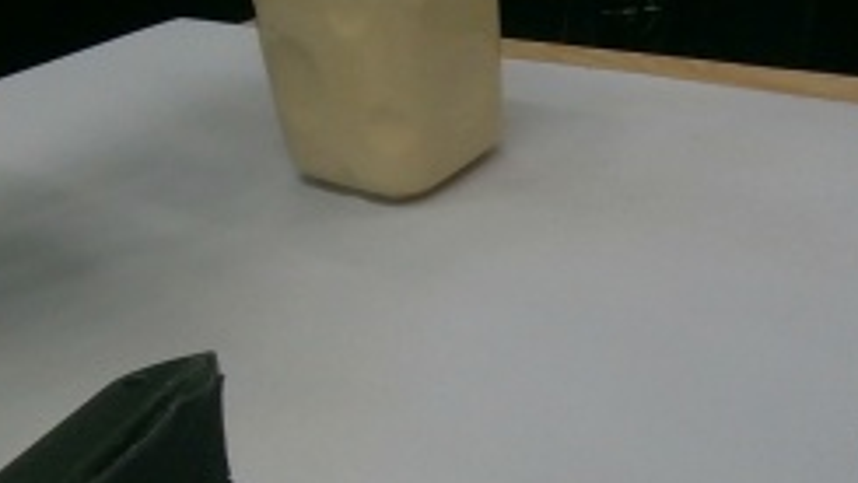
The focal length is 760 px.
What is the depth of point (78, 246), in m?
0.327
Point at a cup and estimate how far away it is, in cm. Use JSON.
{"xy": [383, 54], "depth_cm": 28.7}
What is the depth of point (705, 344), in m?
0.235
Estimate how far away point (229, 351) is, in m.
0.256
